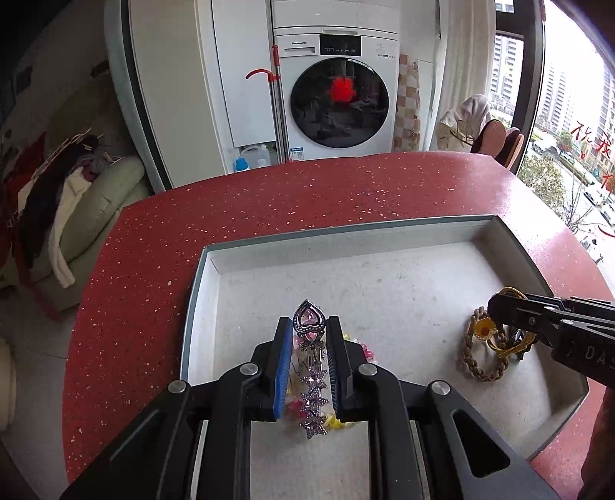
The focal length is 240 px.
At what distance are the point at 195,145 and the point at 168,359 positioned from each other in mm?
869

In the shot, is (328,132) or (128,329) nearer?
(128,329)

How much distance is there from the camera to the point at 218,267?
7.51 inches

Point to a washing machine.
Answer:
(338, 96)

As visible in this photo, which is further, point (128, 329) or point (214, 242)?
point (214, 242)

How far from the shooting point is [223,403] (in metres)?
0.058

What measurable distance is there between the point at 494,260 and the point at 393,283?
127 mm

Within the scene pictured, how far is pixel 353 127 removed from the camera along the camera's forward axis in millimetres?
1045

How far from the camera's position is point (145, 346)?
159 mm

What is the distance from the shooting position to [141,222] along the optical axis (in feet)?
0.912

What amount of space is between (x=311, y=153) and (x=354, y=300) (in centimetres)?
113.2

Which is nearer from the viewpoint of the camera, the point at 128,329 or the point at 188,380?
the point at 188,380

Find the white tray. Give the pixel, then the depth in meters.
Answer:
(346,239), 0.191 meters

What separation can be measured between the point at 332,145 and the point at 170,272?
3.698 feet

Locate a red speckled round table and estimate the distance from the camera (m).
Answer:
[269, 192], 0.289 m

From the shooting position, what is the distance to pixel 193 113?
2.159ft

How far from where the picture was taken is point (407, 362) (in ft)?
0.461

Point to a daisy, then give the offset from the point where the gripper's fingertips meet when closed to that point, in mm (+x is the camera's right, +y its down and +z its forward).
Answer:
[485,329], offset (129, 14, 4)

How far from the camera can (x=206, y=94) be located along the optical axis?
0.616 metres

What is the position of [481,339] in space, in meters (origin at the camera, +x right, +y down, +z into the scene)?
(0.128, 0.057, 0.137)

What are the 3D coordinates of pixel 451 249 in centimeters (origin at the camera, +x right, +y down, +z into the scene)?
(14.1, -1.3, 20.6)
